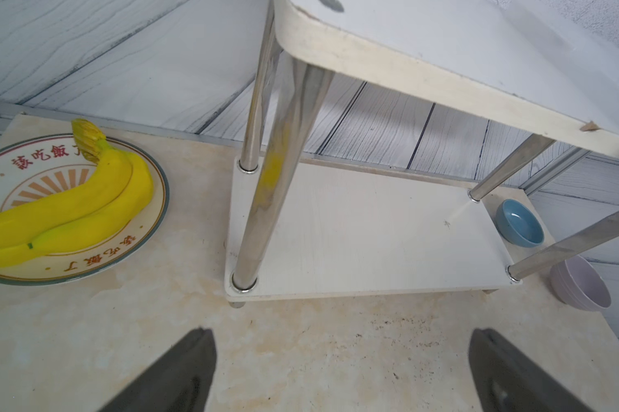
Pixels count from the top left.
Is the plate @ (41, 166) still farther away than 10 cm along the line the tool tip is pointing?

yes

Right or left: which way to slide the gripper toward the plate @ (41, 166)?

left

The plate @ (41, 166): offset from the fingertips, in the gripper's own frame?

left: 36.5 cm; down: 5.2 cm; forward: 25.2 cm

